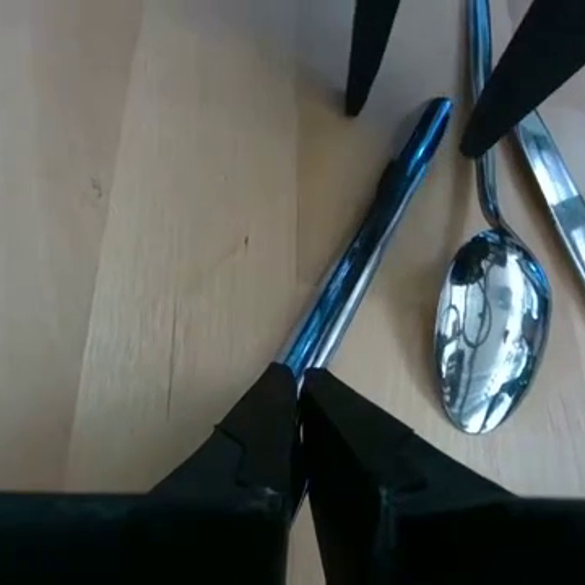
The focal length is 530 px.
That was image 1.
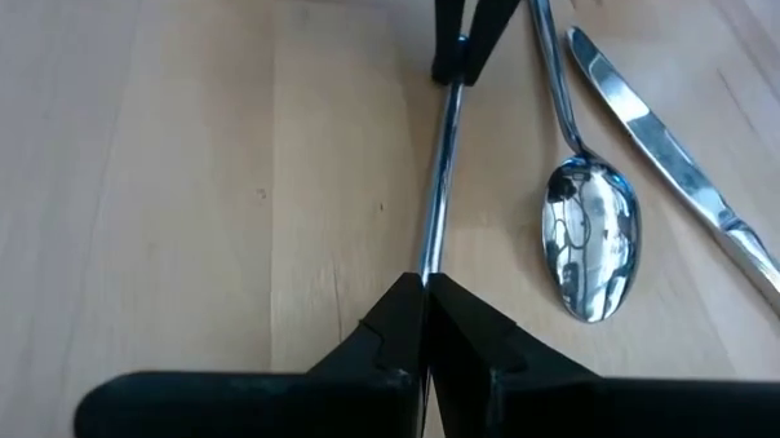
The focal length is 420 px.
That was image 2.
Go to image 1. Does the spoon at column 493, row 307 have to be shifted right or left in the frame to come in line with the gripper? left
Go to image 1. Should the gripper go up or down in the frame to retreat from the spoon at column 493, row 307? down
